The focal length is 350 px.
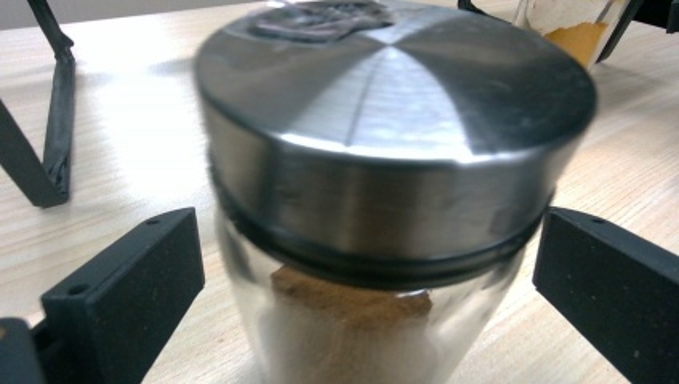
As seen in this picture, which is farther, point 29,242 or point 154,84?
point 154,84

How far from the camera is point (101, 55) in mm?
310

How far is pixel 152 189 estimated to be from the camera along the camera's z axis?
0.188 m

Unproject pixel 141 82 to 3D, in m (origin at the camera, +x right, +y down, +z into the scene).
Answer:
(-0.159, -0.088, 0.276)

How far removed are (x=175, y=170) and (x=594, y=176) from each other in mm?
257

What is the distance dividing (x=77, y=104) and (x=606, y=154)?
37.4 cm

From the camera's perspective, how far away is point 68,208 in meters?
0.178

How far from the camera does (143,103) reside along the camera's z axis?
0.252 metres

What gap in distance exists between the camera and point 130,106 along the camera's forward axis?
249 mm

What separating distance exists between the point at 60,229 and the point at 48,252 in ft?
0.045

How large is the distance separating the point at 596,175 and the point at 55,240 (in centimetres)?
30.6

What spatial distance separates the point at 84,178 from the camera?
0.636 ft

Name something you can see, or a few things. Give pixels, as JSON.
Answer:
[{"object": "steel lid", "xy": [385, 160]}]

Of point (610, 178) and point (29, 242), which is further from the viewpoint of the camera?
point (610, 178)

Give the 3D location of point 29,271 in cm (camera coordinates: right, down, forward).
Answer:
(-13.6, 3.5, 15.2)

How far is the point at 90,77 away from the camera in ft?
0.914

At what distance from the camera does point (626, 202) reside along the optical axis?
0.666 feet

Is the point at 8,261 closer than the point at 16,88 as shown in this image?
Yes
